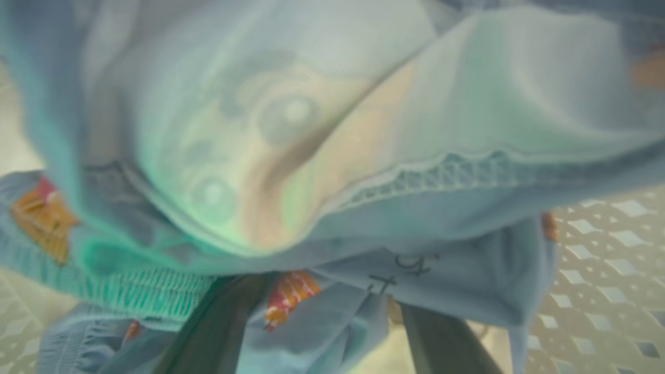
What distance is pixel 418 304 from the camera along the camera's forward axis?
6.9 cm

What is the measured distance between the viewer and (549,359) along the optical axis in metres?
0.20

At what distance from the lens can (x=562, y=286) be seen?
0.607 ft

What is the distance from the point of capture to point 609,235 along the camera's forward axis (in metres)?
0.18

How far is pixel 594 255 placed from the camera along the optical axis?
0.600 ft

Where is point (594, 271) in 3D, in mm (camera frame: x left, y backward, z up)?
(-203, -187, -70)

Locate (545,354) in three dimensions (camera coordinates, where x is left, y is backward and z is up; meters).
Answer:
(-0.169, -0.193, -0.138)

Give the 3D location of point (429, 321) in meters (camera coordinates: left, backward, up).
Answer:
(-0.026, -0.066, -0.037)

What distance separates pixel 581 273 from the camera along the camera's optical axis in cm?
18.6

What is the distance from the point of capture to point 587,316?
0.640 ft

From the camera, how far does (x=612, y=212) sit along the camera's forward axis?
0.581 feet

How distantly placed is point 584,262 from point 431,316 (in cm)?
20.2

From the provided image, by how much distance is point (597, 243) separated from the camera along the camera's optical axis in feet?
0.59
